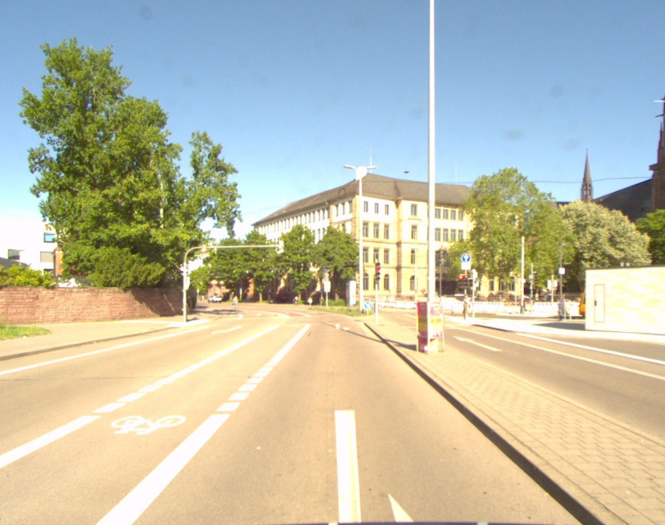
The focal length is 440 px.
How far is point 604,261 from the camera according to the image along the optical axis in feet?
207

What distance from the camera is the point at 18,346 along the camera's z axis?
15315mm

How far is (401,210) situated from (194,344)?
68.2 m

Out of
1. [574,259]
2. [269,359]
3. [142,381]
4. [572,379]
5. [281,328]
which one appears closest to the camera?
[572,379]

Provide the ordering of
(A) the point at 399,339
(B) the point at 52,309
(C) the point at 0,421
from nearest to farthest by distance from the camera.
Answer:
1. (C) the point at 0,421
2. (A) the point at 399,339
3. (B) the point at 52,309

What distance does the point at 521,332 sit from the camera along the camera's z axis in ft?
63.2

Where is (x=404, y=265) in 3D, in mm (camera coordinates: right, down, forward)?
(12969, 792, 79740)

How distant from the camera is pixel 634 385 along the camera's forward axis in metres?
8.26

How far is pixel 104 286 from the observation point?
30.8 metres

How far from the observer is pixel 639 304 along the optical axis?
59.7 ft

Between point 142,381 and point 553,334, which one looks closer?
point 142,381

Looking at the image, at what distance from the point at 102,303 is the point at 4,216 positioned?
62055mm

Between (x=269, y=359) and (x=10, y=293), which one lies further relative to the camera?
(x=10, y=293)

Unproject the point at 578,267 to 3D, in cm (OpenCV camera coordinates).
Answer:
(3800, 100, 6834)

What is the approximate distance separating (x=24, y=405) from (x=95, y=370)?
11.9ft

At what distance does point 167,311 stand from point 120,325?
32.8 feet

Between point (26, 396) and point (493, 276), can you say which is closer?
point (26, 396)

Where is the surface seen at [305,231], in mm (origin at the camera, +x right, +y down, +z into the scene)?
(-4857, -5309, 80479)

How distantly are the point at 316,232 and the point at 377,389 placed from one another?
73.3 meters

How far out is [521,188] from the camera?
67167 millimetres

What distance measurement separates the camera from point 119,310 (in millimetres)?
30634

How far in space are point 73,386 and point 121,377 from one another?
996mm

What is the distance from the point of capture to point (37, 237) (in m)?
78.0
